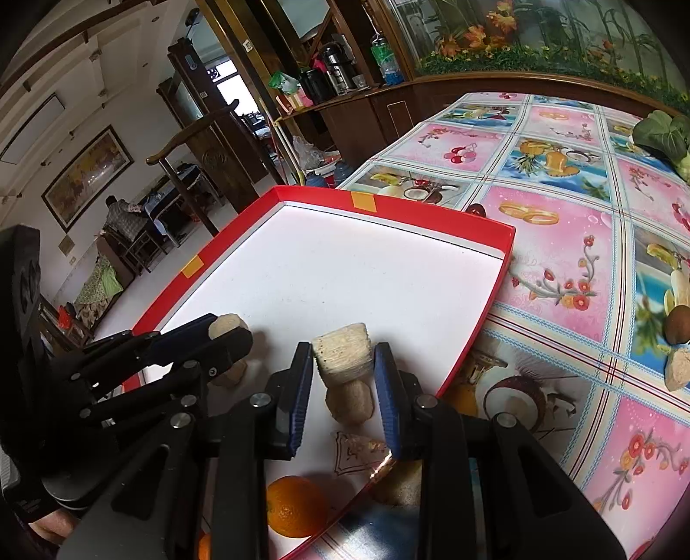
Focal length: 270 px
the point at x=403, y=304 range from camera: 16.0 cm.
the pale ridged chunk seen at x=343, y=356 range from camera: 11.2 cm.
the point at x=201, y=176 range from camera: 316.7 cm.
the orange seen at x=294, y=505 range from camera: 8.0 cm.
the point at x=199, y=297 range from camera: 24.9 cm.
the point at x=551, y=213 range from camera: 16.5 cm.
